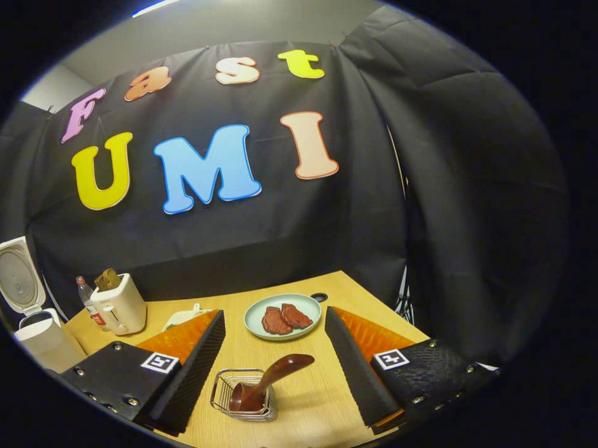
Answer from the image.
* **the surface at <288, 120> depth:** 25.2 inches
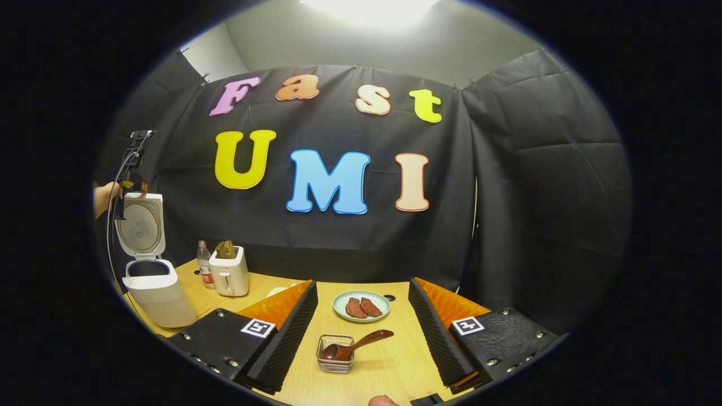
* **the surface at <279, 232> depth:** 27.9 inches
